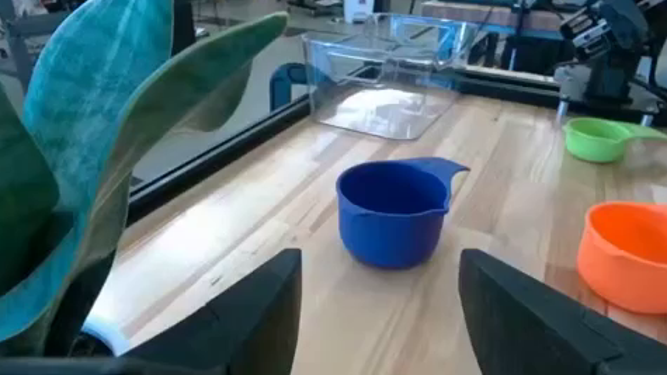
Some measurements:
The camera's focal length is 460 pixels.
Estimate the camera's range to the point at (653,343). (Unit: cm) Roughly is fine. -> around 6 cm
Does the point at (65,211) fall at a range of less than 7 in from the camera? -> yep
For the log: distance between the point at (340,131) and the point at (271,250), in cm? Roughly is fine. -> around 25 cm
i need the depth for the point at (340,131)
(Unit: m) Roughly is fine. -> around 0.58 m
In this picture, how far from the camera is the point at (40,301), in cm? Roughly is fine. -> around 9 cm
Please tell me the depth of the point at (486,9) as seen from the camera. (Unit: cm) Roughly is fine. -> around 162 cm
